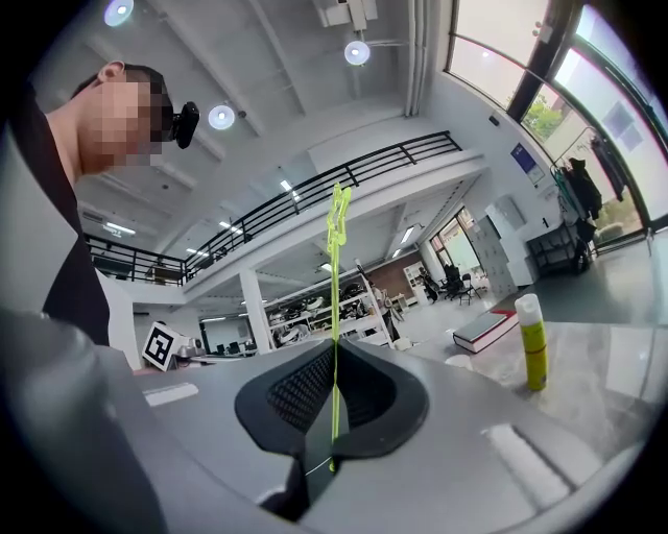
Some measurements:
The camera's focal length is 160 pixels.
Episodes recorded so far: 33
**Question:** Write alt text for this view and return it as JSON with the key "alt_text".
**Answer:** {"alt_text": "Fisheye view of a black gripper over a grey table in a bright, high-ceilinged room, with a person on the left and a yellow container on the right."}

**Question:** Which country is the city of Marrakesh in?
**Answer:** Morocco

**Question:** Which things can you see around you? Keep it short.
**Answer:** Person, black gripper, yellow-green strand, yellow container with white cap, book-like item, black-and-white marker, railings, windows, hanging clothes

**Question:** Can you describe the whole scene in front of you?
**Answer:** I see a bright, open indoor space with a high white ceiling, an upper level with black railings and large windows on the right. A black gripper is in the foreground, with a thin yellow-green strand running up the middle of the view, and a grey tabletop holds a yellow container with a white cap and a book-like item. A person in dark clothing with a pixelated face is on the left, wearing a black device at the front of the head.

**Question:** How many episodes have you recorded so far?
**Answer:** 33 episodes

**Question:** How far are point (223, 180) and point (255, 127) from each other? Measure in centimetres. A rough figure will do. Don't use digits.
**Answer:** one hundred eighty-four centimetres

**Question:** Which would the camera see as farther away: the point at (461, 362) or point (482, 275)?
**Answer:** point (482, 275)

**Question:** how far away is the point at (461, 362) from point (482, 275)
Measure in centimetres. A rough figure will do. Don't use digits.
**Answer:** five hundred thirty-six centimetres

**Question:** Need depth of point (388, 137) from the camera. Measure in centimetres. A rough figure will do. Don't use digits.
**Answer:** three hundred sixteen centimetres

